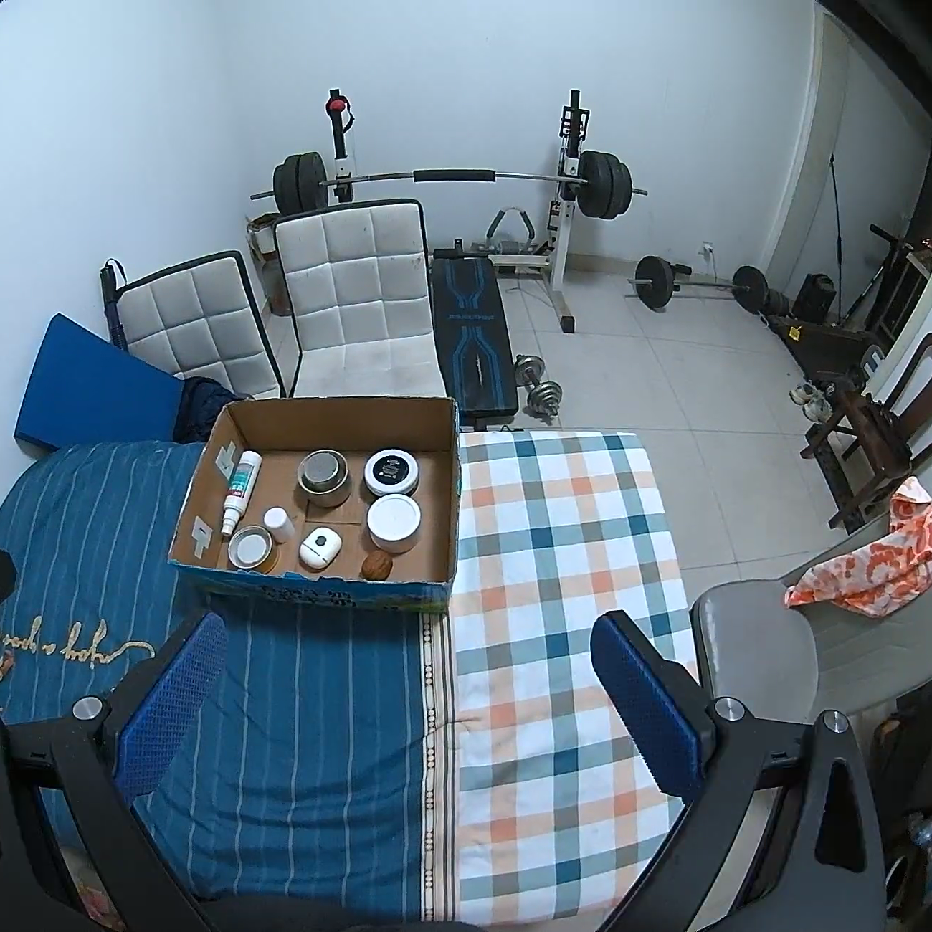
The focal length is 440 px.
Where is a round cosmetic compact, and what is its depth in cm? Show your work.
Position in the image: (392, 470)
Opposite edges: (364, 472), (419, 472)
Span in pixels = 419 - 364 = 55 px
Physical span ~ 7.4 cm
Distance = focal length * physical span / span in pixels = 440 * 7.4 / 55 = 59.2 cm
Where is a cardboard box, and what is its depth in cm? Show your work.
Position in the image: (280, 429)
Opposite edges: (188, 491), (458, 505)
Span in pixels = sqrt((458 - 188)**2 + (505 - 491)**2) = 270 px
Physical span ~ 36.2 cm
Distance = focal length * physical span / span in pixels = 440 * 36.2 / 270 = 59.0 cm
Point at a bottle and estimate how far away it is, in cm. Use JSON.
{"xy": [244, 474], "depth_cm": 62.1}
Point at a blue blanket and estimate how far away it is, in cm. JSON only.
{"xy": [292, 788], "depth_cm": 41.8}
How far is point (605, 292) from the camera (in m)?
2.047
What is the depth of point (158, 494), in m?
0.643
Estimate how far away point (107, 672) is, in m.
0.493
